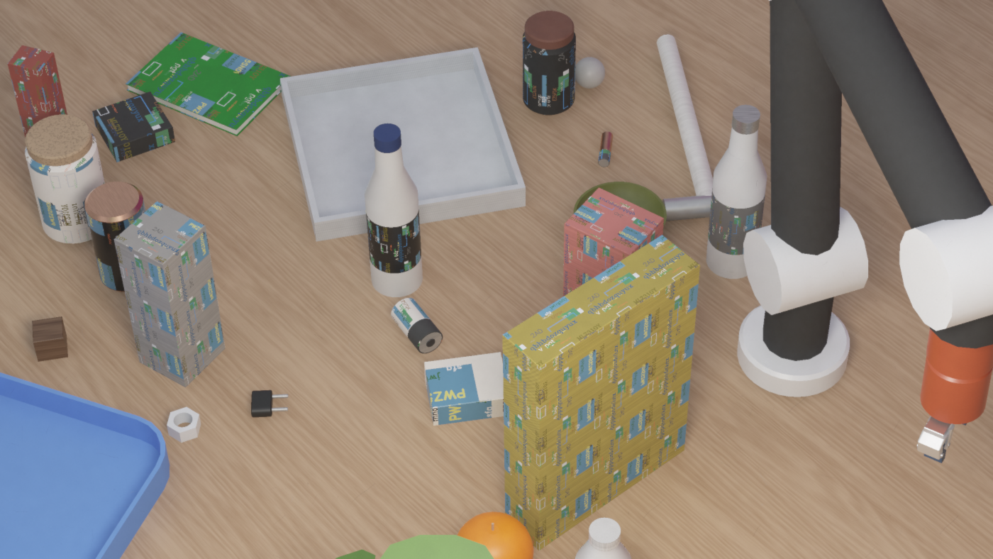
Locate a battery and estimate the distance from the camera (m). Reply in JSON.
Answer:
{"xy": [605, 149], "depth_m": 2.553}

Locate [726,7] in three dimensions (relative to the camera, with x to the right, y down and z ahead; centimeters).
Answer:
(30.6, -36.2, 276.1)

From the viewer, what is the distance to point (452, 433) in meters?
2.264

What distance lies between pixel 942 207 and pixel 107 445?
953 millimetres

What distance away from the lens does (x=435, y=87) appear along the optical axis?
8.704ft

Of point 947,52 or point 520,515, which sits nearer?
point 520,515

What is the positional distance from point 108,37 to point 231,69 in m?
0.188

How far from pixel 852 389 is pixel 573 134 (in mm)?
516

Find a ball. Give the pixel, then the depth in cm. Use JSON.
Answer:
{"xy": [589, 72], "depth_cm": 262.4}

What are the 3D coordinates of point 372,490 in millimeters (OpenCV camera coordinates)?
(-132, 225, 2212)

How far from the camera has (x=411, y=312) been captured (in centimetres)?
234.4

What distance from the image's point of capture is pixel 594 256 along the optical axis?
7.407 feet

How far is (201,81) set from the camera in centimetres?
265.4

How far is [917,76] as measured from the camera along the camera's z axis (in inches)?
74.58

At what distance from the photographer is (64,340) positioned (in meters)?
2.328

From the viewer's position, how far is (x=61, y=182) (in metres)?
2.391

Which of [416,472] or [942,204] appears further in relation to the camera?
[416,472]

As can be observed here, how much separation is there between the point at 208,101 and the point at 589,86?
19.02 inches

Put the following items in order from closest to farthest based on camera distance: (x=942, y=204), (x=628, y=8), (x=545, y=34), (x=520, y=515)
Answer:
(x=942, y=204), (x=520, y=515), (x=545, y=34), (x=628, y=8)
